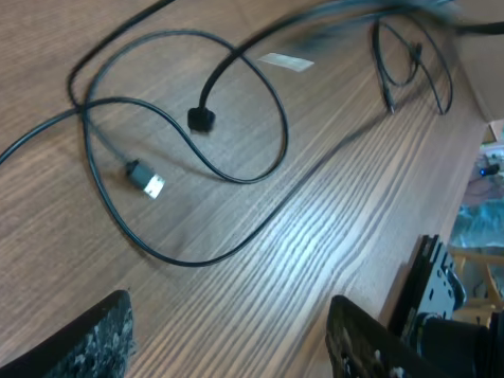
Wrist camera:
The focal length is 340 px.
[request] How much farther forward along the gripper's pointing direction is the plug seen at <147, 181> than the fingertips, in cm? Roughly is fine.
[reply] 15 cm
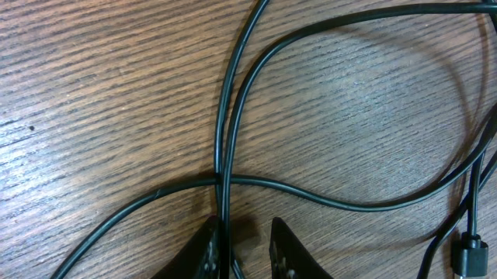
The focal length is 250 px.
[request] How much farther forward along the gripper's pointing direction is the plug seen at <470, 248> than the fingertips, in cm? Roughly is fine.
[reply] 2 cm
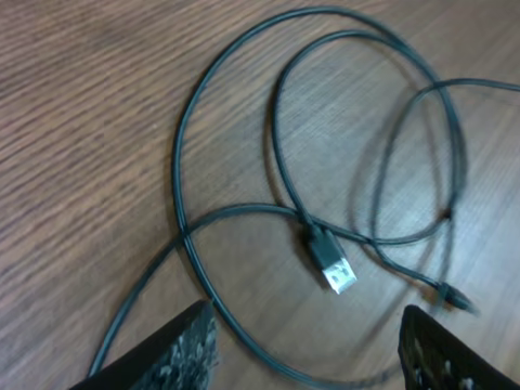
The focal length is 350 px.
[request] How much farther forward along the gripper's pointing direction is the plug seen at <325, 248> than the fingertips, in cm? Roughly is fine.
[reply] 7 cm
